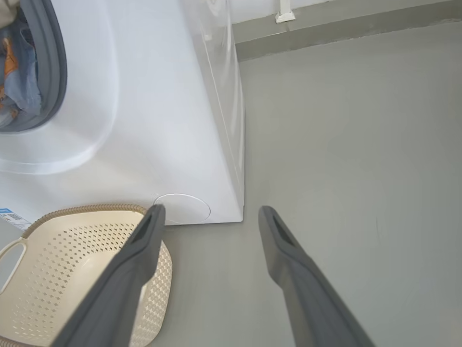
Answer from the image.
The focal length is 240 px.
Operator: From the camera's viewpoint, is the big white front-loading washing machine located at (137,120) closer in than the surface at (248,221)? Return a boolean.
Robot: True
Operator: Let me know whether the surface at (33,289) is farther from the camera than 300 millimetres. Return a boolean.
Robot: True
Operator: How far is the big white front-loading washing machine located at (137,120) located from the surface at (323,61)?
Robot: About 73.7 centimetres, straight-line.
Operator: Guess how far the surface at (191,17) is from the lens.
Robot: Roughly 20.5 centimetres from the viewpoint.
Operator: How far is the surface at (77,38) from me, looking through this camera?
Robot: Its depth is about 22.0 centimetres.
